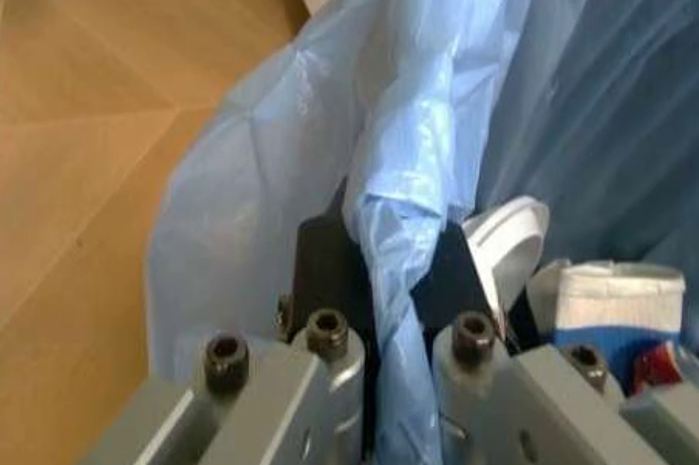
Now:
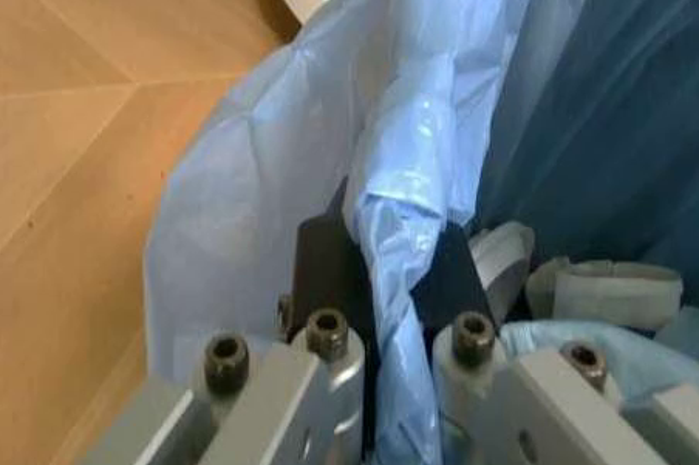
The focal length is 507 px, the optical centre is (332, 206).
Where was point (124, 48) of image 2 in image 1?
[166, 75]
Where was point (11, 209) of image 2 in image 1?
[62, 228]
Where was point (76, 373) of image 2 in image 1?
[121, 384]
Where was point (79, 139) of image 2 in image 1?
[124, 162]
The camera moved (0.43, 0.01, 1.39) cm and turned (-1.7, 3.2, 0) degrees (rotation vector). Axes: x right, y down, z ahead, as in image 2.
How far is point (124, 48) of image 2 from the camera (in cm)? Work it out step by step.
In image 1: (166, 75)
Lens distortion: small, but non-square pixels can throw off triangulation
Depth by eye ≈ 54.3 cm
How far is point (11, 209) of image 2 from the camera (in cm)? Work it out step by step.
In image 1: (62, 228)
Lens distortion: small
With the camera's turn undone = (62, 228) rotated by (1.7, -3.2, 0) degrees = (25, 213)
Disparity in x = 25 - 11 = 14 px
Pixels from centre = 25 - 332 = -307 px
Depth = (focal length * move right - pixels from centre * move ahead) / disparity = (507 * 0.43 - (-307) * 1.39) / 14 = (218.01 - (-426.73)) / 14 = 644.74 / 14 = 46.1 cm
